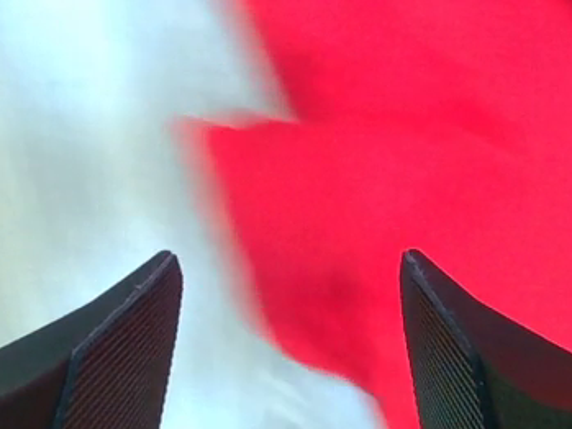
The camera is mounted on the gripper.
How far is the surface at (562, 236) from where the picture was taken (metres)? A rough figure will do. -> 0.25 m
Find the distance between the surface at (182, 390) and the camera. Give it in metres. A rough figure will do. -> 0.26 m
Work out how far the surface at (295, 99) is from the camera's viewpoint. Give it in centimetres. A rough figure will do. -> 24 cm
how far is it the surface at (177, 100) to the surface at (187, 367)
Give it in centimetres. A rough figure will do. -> 10 cm
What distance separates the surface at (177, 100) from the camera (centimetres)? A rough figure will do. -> 24 cm
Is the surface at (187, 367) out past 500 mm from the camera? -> no
